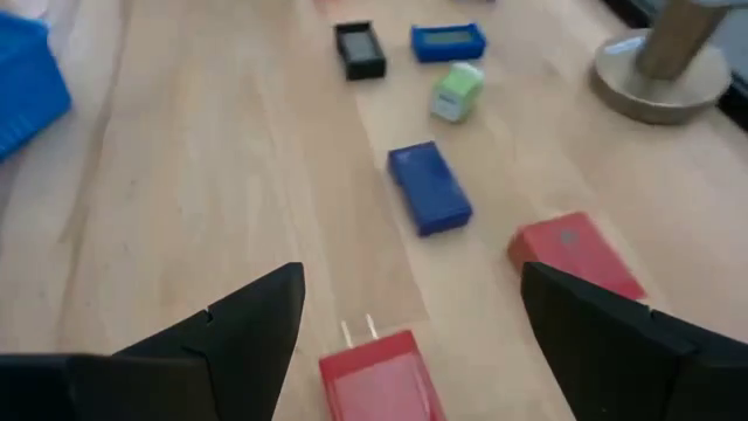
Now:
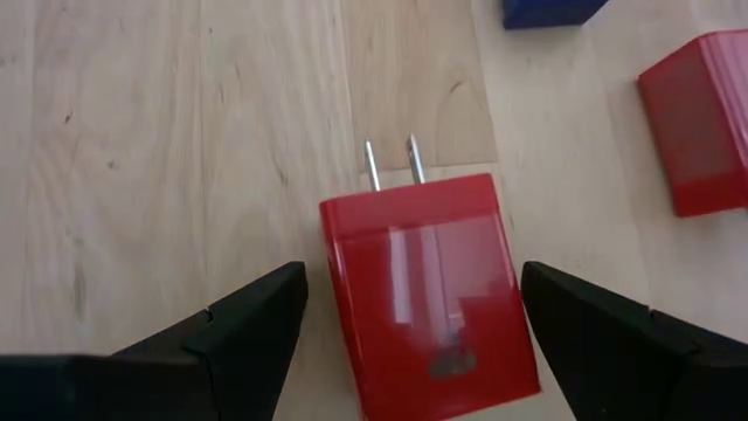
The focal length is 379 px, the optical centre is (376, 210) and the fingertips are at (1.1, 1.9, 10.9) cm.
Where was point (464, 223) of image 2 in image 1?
[396, 361]
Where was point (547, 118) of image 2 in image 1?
[455, 285]
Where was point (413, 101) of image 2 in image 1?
[368, 291]
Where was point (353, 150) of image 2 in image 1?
[336, 327]
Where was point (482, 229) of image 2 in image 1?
[406, 363]
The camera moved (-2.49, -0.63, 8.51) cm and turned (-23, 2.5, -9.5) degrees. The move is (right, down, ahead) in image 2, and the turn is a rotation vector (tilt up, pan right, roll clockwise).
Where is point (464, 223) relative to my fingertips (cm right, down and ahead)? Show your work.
Match in image 1: (396, 361)
Lens distortion: small
Corrected for the turn = (396, 361) rotated by (23, -2.5, 9.5) degrees = (367, 202)
Disparity in x = 367 − 464 = -97 px
Pixels from centre = 367 − 376 = -9 px
Depth = (focal length × move right − pixels from centre × move ahead) / disparity = (379 × (-2.49) − (-9) × 8.51) / (-97) = (-943.71 − (-76.59)) / (-97) = -867.12 / (-97) = 8.9 cm
Right of the camera = (x − centre x) × depth / focal length = (464 − 376) × 8.9 / 379 = 2.1 cm
Down from the camera = (y − centre y) × depth / focal length = (223 − 210) × 8.9 / 379 = 0.3 cm
Offset = (right, down, depth) − fingertips = (2.1, 0.3, 8.9) − (1.1, 1.9, 10.9) = (1.0, -1.6, -2.0) cm
Between the fingers? no
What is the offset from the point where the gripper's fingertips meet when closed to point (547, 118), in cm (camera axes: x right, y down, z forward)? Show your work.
Match in image 1: (455, 285)
Lens distortion: small
Corrected for the turn = (455, 285) rotated by (23, -2.5, 9.5) degrees = (437, 142)
Disparity in x = 437 − 547 = -110 px
Pixels from centre = 437 − 376 = 61 px
Depth = (focal length × move right − pixels from centre × move ahead) / disparity = (379 × (-2.49) − 61 × 8.51) / (-110) = (-943.71 − 519.11) / (-110) = -1462.82 / (-110) = 13.3 cm
Right of the camera = (x − centre x) × depth / focal length = (547 − 376) × 13.3 / 379 = 6.0 cm
Down from the camera = (y − centre y) × depth / focal length = (118 − 210) × 13.3 / 379 = -3.2 cm
Offset = (right, down, depth) − fingertips = (6.0, -3.2, 13.3) − (1.1, 1.9, 10.9) = (4.9, -5.1, 2.4) cm
Between the fingers? no
